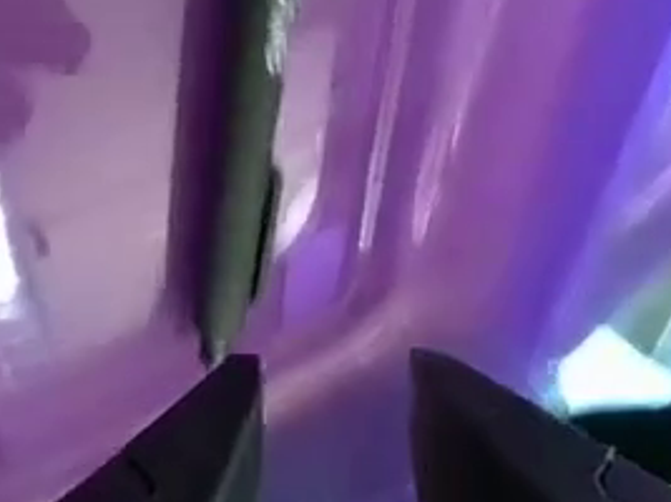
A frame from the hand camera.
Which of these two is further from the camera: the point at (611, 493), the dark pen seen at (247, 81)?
dark pen seen at (247, 81)

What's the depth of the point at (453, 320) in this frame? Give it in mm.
211

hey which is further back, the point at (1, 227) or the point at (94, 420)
point at (94, 420)

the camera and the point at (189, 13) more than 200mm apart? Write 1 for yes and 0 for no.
0

